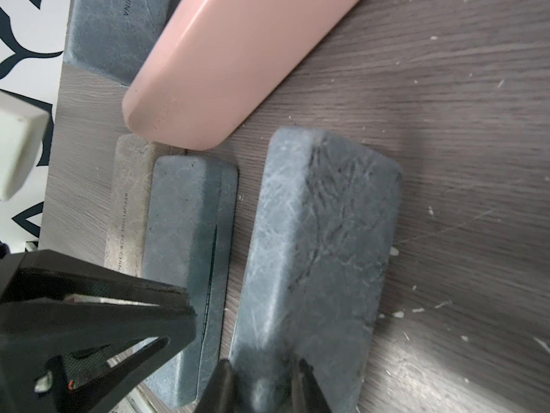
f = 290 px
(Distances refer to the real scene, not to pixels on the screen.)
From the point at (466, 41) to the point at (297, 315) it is 13 cm.
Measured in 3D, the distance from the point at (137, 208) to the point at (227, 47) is 15 cm.
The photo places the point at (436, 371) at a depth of 13 cm.
